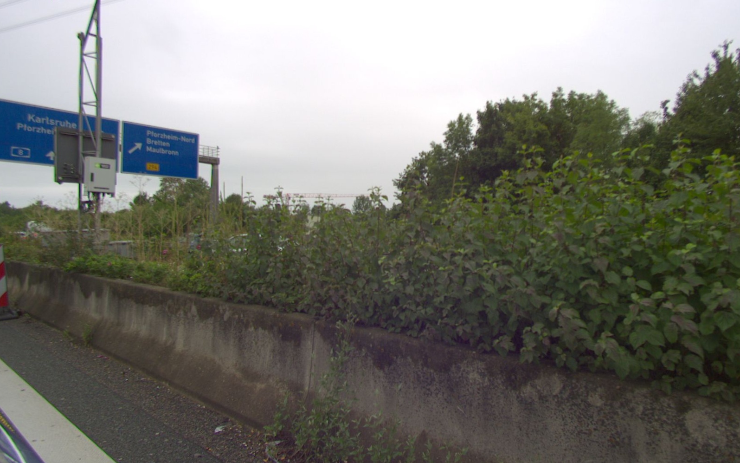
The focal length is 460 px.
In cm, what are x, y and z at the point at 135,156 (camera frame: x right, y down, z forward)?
(-1988, -626, 3976)

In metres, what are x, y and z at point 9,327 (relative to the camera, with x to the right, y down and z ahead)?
(-5.39, 1.39, 7.11)

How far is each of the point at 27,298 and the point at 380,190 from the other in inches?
310

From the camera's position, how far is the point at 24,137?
34.1 metres

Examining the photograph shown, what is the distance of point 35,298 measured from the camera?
8011 mm

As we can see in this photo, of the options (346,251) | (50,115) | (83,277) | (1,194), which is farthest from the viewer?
(50,115)

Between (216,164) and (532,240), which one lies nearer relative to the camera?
(532,240)

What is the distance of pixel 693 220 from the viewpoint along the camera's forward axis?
6.97ft

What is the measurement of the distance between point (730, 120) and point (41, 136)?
142 ft

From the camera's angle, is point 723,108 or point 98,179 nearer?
point 98,179

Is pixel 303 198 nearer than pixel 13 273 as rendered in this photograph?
Yes

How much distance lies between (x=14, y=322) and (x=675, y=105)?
3403 centimetres

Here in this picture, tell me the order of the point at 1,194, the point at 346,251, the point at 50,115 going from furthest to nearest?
the point at 50,115
the point at 1,194
the point at 346,251

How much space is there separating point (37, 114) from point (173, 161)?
10.4 m

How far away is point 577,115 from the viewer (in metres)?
33.9

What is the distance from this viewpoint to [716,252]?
1.89m

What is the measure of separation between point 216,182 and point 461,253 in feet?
151

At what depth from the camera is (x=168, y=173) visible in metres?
41.8

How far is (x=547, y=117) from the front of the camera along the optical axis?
3225 centimetres

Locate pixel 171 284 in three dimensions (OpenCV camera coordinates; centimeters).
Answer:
(-227, 59, 539)

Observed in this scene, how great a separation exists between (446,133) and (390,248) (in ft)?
113

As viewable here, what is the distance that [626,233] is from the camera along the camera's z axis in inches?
80.0

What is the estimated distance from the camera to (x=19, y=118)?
111 ft
